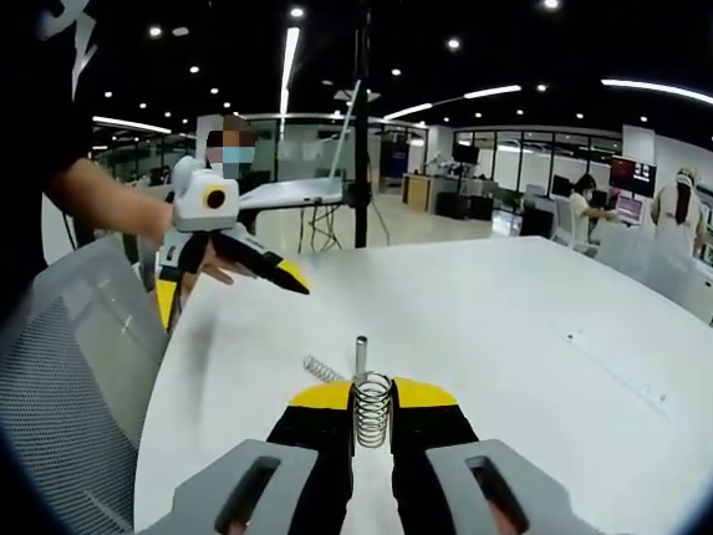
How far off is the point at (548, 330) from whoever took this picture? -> The point at (548, 330) sits about 33.8 cm away.
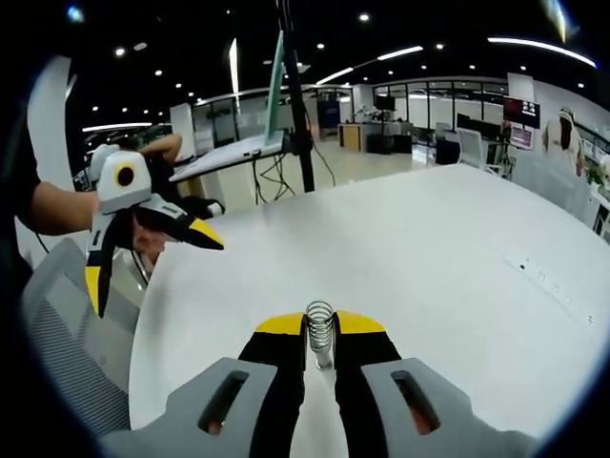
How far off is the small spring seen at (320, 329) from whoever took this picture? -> The small spring seen at (320, 329) sits about 11.1 cm away.
